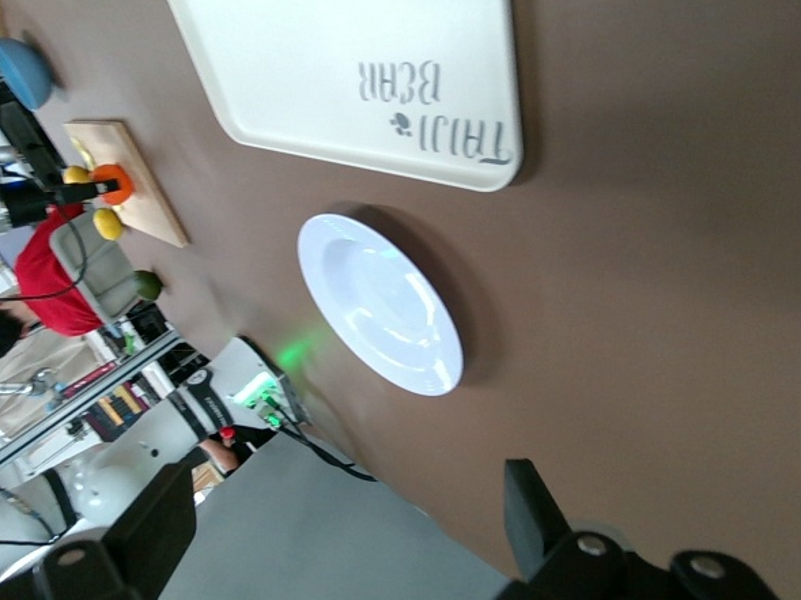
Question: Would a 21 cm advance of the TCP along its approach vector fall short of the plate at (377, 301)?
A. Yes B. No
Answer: A

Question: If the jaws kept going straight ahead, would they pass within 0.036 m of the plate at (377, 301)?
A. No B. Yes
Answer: B

